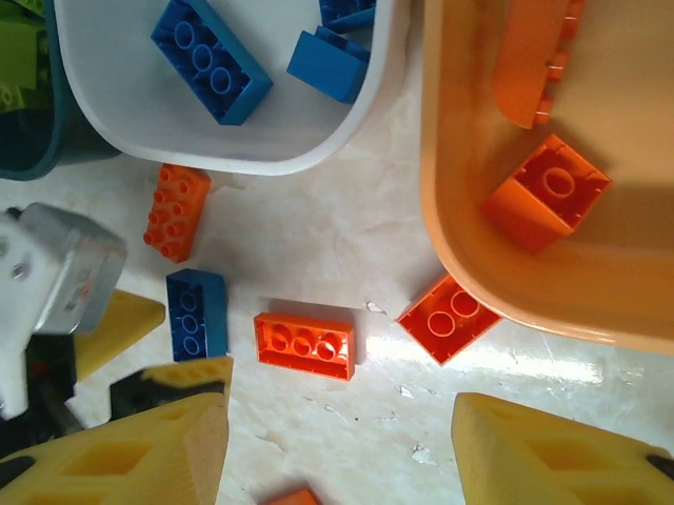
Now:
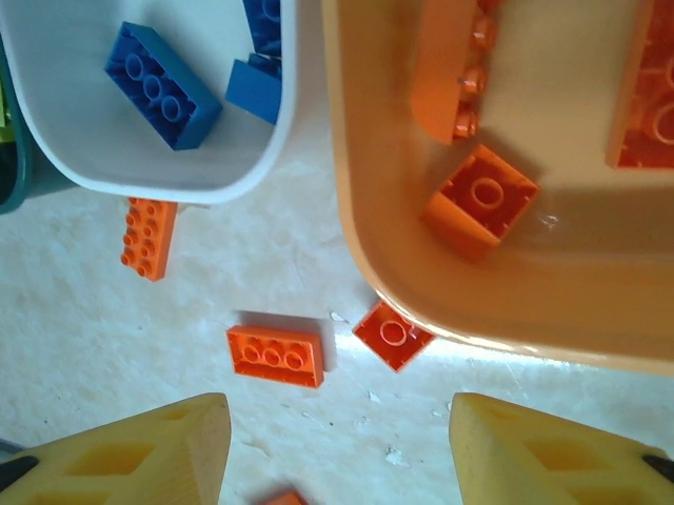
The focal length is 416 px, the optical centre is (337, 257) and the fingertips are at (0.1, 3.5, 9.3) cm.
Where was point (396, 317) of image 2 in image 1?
[448, 306]
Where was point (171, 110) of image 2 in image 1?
[220, 83]
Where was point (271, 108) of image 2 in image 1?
[339, 84]
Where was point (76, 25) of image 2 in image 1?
out of view
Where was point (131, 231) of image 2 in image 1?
[158, 209]
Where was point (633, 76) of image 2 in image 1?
out of view
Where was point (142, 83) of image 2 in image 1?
[191, 53]
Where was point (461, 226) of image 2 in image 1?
[531, 214]
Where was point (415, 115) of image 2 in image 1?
[492, 98]
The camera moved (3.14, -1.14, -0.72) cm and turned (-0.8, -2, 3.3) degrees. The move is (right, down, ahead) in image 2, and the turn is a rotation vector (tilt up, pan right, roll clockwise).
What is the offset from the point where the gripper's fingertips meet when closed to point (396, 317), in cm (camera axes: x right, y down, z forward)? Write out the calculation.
Match in image 1: (448, 306)
Lens distortion: small
Corrected for the turn = (448, 306) rotated by (0.8, 2, -3.3) degrees = (466, 294)
Parallax in x = 466 - 396 = 70 px
Pixels from centre = 466 - 337 = 129 px
Depth = (focal length * move right - pixels from centre * move ahead) / parallax = (416 * 3.14 - 129 * (-0.72)) / 70 = (1306.24 - (-92.88)) / 70 = 1399.12 / 70 = 20.0 cm
Right of the camera = (x - centre x) * depth / focal length = (396 - 337) * 20.0 / 416 = 2.8 cm
Down from the camera = (y - centre y) * depth / focal length = (317 - 257) * 20.0 / 416 = 2.9 cm
Offset = (right, down, depth) - fingertips = (2.8, 2.9, 20.0) - (0.1, 3.5, 9.3) = (2.7, -0.6, 10.7) cm
Is that point where the fingertips would close? no
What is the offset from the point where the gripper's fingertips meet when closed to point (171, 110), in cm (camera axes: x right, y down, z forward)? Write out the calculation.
Match in image 1: (220, 83)
Lens distortion: small
Corrected for the turn = (220, 83) rotated by (0.8, 2, -3.3) degrees = (225, 84)
Parallax in x = 225 - 171 = 54 px
Pixels from centre = 225 - 337 = -112 px
Depth = (focal length * move right - pixels from centre * move ahead) / parallax = (416 * 3.14 - (-112) * (-0.72)) / 54 = (1306.24 - 80.64) / 54 = 1225.6 / 54 = 22.7 cm
Right of the camera = (x - centre x) * depth / focal length = (171 - 337) * 22.7 / 416 = -9.1 cm
Down from the camera = (y - centre y) * depth / focal length = (110 - 257) * 22.7 / 416 = -8.0 cm
Offset = (right, down, depth) - fingertips = (-9.1, -8.0, 22.7) - (0.1, 3.5, 9.3) = (-9.2, -11.5, 13.4) cm
Is that point where the fingertips would close? no
